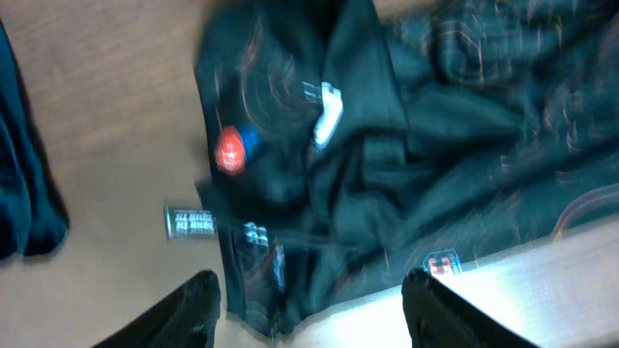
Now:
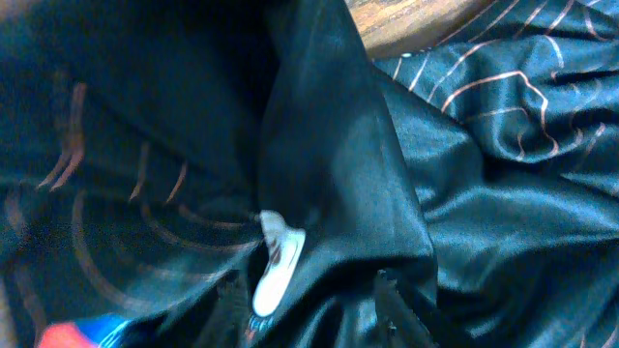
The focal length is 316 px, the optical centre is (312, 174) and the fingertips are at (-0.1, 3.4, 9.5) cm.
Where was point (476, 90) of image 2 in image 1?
[436, 40]
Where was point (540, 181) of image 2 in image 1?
[470, 94]
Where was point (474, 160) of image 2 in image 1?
[433, 79]
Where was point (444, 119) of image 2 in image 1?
[420, 56]
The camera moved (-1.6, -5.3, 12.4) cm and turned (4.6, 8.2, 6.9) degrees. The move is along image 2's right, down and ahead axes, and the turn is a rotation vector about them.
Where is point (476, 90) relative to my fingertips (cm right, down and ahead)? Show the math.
Same point in image 1: (436, 40)
Lens distortion: small
With the camera's turn undone = (436, 40) rotated by (-4.6, -8.2, -6.9) degrees = (369, 63)
Shift in x = 369 - 476 = -107 px
Pixels from centre = 369 - 312 = 57 px
Depth = (focal length × move right - pixels from centre × move ahead) / shift = (316 × (-1.6) - 57 × 12.4) / (-107) = (-505.6 - 706.8) / (-107) = -1212.4 / (-107) = 11.3 cm
Right of the camera = (x - centre x) × depth / focal length = (476 - 312) × 11.3 / 316 = 5.9 cm
Down from the camera = (y - centre y) × depth / focal length = (90 - 174) × 11.3 / 316 = -3.0 cm
From the fingertips = (right, down, depth) - fingertips = (5.9, -3.0, 11.3) - (-0.1, 3.4, 9.5) = (6.0, -6.4, 1.8) cm
Between the fingers? no
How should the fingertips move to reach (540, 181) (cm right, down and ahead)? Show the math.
Same point in image 1: (470, 94)
Lens distortion: small
With the camera's turn undone = (470, 94) rotated by (-4.6, -8.2, -6.9) degrees = (406, 110)
Shift in x = 406 - 540 = -134 px
Pixels from centre = 406 - 312 = 94 px
Depth = (focal length × move right - pixels from centre × move ahead) / shift = (316 × (-1.6) - 94 × 12.4) / (-134) = (-505.6 - 1165.6) / (-134) = -1671.2 / (-134) = 12.5 cm
Right of the camera ≈ 9.2 cm
Down from the camera ≈ 0.3 cm
From the fingertips = (right, down, depth) - fingertips = (9.2, 0.3, 12.5) - (-0.1, 3.4, 9.5) = (9.3, -3.1, 3.0) cm
Between the fingers? no
